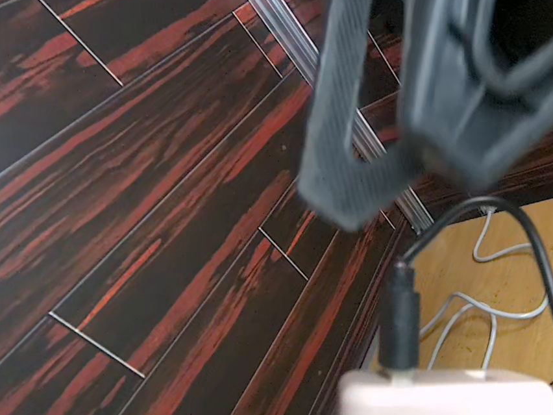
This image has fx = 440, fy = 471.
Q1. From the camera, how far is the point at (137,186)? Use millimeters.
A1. 593

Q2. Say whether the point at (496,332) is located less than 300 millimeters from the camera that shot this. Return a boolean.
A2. False

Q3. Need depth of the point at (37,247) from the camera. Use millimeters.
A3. 523

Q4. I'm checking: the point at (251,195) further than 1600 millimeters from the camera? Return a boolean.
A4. False

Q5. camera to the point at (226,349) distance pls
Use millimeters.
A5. 602

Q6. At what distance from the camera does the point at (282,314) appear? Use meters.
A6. 0.660

